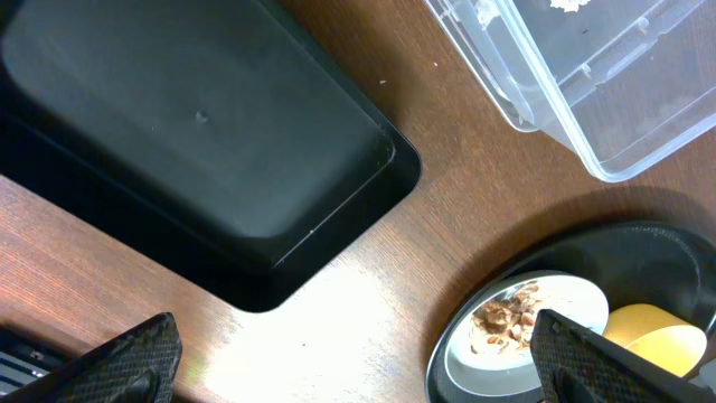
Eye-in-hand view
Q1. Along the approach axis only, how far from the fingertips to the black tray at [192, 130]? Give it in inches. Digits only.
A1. 7

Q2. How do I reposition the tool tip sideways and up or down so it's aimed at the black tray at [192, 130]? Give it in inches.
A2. left: 5; up: 0

